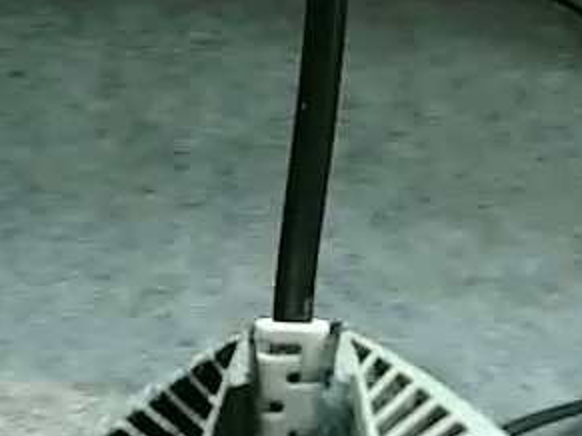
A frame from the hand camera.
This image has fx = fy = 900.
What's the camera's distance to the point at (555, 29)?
354 mm

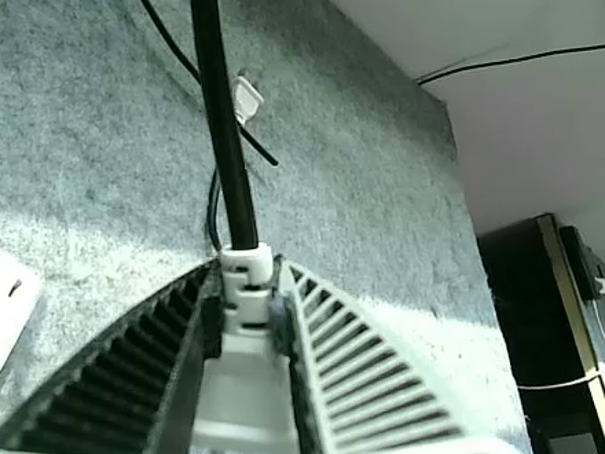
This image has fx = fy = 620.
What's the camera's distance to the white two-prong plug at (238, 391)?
120 mm

